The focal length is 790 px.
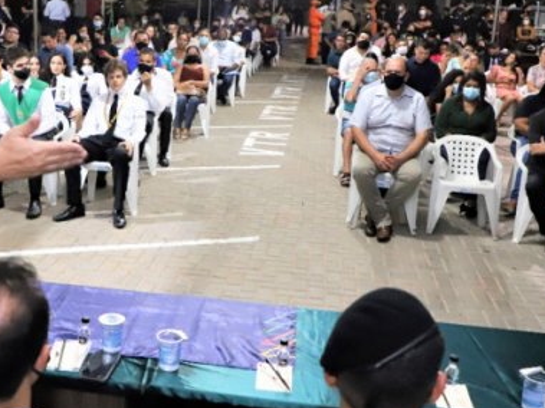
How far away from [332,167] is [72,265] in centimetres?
424

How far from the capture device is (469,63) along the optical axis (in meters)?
8.92

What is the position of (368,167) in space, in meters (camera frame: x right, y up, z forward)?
(0.77, 0.30, 6.52)

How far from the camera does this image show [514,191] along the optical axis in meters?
7.58

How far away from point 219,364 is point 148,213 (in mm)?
4159

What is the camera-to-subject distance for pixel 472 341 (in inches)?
123

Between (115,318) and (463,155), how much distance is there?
192 inches

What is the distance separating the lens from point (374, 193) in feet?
21.5

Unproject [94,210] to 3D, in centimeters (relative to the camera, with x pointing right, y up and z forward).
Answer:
(-157, -6, 685)

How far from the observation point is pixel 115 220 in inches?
253

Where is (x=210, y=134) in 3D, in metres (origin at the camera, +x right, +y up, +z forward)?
(-0.84, 0.94, 10.66)

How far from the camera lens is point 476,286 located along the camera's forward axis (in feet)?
18.5

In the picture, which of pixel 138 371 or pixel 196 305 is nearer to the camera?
pixel 138 371

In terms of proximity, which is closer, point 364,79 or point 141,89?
point 141,89

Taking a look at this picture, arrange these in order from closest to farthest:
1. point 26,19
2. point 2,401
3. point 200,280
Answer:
1. point 2,401
2. point 200,280
3. point 26,19

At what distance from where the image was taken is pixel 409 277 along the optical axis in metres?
5.71

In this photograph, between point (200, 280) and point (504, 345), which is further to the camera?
point (200, 280)

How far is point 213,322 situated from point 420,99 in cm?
398

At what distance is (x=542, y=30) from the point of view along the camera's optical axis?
20.4 m

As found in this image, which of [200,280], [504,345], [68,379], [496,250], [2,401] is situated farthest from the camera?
[496,250]

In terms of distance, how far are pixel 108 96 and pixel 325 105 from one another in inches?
285

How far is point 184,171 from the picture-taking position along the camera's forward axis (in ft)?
27.7

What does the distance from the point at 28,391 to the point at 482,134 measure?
6176mm
